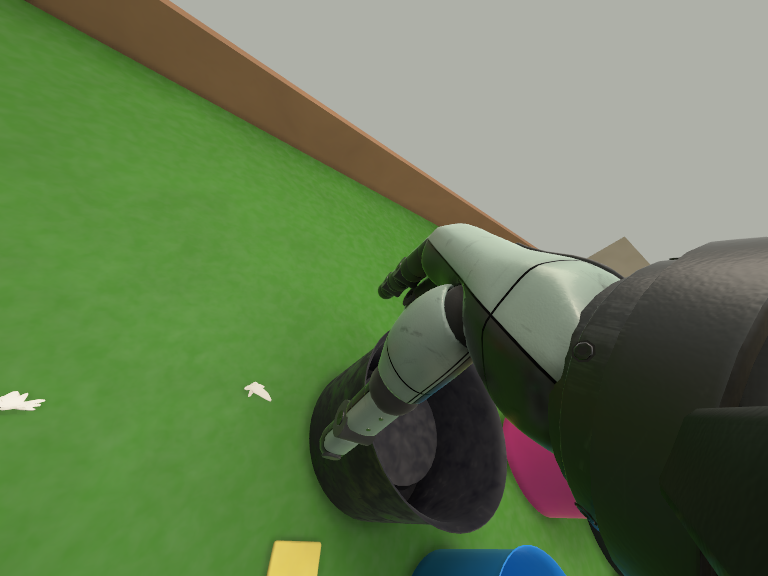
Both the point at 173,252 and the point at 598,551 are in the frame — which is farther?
the point at 598,551

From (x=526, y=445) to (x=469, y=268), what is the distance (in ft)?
5.523

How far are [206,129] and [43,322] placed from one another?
118.8 centimetres

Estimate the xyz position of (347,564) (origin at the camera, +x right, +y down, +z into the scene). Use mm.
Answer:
(-107, 812, 807)

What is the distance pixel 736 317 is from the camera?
0.106ft

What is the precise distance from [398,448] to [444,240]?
3.086ft

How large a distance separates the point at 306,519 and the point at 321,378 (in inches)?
16.62

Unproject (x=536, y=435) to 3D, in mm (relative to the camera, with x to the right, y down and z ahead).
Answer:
(33, 32, 60)

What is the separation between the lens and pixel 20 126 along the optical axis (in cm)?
92.0

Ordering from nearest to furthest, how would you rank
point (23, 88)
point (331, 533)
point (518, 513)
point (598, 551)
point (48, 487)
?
1. point (48, 487)
2. point (331, 533)
3. point (23, 88)
4. point (518, 513)
5. point (598, 551)

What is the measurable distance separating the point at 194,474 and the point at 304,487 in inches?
12.16

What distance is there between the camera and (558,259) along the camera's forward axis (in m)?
0.071

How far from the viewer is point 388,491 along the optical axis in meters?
0.656

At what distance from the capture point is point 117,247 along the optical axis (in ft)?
2.943

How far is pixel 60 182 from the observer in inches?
35.45

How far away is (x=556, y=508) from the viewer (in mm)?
1305

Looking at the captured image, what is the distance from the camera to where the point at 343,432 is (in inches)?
4.86

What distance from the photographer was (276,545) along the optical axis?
2.383 ft

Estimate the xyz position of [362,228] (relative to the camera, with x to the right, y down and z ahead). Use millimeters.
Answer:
(-143, -396, 1827)

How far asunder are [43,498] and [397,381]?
0.935 m

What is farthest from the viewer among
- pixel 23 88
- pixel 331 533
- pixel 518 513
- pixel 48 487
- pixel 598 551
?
pixel 598 551

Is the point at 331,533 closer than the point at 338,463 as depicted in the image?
No

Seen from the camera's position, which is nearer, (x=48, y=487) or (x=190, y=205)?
(x=48, y=487)
